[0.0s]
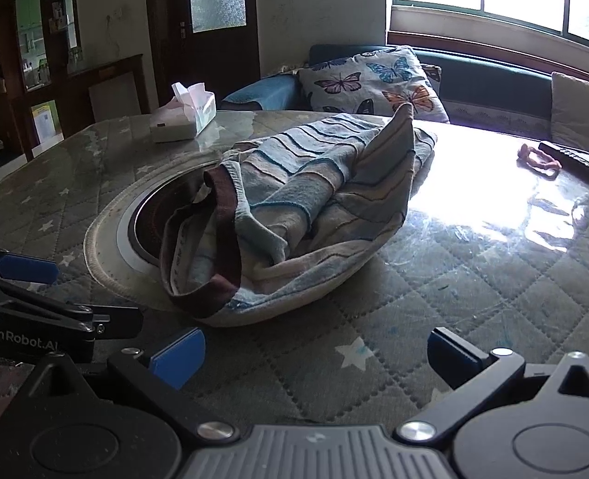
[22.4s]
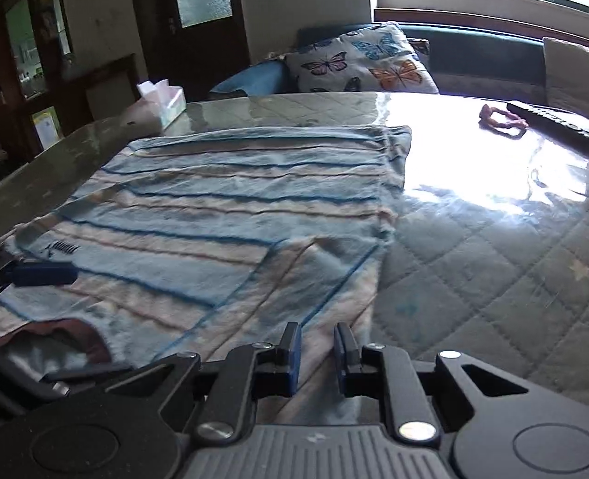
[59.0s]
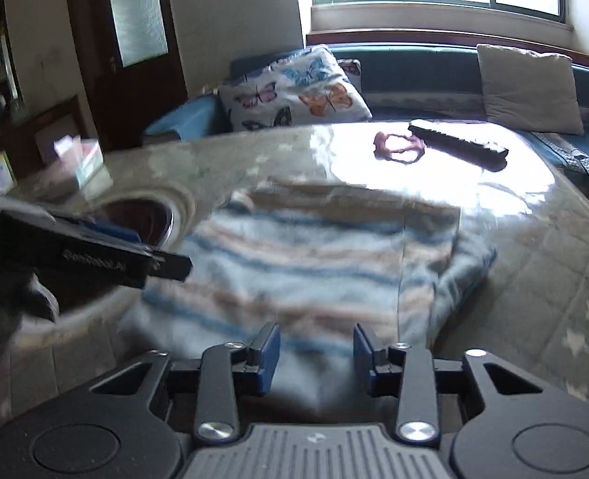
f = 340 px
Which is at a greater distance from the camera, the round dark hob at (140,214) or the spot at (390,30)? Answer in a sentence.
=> I'd go with the spot at (390,30).
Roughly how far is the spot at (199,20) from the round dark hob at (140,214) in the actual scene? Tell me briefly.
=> Approximately 187.9 centimeters.
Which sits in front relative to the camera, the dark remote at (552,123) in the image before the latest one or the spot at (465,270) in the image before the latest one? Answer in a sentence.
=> The spot at (465,270) in the image before the latest one is in front.
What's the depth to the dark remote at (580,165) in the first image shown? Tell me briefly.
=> 39.4 centimeters or so.
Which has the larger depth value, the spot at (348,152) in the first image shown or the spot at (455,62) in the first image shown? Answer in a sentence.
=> That's the spot at (455,62) in the first image shown.
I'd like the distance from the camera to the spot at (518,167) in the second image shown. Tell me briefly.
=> Approximately 31.3 centimeters.
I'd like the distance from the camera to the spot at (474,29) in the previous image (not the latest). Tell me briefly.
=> Looks like 146.9 centimeters.
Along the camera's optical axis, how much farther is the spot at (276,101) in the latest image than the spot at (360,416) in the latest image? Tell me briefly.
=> Roughly 133.0 centimeters farther from the camera.
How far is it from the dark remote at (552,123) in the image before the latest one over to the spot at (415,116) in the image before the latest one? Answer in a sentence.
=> I get 21.7 centimeters.
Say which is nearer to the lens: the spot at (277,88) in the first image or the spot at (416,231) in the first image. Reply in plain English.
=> The spot at (416,231) in the first image, by the look of it.
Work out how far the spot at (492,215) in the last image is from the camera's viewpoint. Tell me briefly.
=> Approximately 30.0 centimeters.
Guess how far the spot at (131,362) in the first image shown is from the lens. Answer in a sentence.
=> The depth is 7.9 centimeters.
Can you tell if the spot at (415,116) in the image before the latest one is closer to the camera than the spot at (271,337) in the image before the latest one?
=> no
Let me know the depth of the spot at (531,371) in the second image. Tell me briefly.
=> About 14.6 centimeters from the camera.
